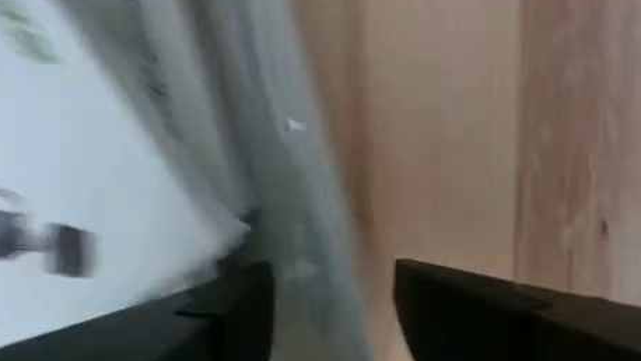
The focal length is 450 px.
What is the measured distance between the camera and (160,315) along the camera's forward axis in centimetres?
6.0

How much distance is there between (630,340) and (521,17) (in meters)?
0.104

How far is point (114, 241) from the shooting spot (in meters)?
0.101

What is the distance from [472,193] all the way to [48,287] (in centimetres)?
11.8

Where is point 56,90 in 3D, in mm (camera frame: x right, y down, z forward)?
(-59, -20, 98)

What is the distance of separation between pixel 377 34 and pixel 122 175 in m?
0.082

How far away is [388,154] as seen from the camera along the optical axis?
0.140 meters

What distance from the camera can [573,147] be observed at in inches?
5.24

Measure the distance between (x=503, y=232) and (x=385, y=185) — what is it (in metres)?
0.037

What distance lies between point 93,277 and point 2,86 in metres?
0.049

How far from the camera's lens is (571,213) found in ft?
0.445

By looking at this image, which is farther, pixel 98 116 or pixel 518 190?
pixel 518 190

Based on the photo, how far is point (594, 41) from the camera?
5.07 inches

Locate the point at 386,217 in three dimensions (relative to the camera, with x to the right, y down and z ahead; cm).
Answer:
(2.0, 1.2, 14.3)

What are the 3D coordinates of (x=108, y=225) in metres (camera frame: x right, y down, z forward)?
(-0.049, 0.010, 0.101)

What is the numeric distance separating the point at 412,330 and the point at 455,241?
0.175 ft

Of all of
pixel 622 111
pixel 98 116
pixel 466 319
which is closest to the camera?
pixel 466 319

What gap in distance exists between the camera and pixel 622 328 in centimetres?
5.4

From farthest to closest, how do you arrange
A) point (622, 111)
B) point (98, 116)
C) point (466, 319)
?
point (622, 111), point (98, 116), point (466, 319)

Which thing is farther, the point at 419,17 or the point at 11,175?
the point at 419,17

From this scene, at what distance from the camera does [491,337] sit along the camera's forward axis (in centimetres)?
6.8

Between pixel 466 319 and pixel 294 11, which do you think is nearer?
pixel 466 319

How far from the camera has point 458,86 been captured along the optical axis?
135mm
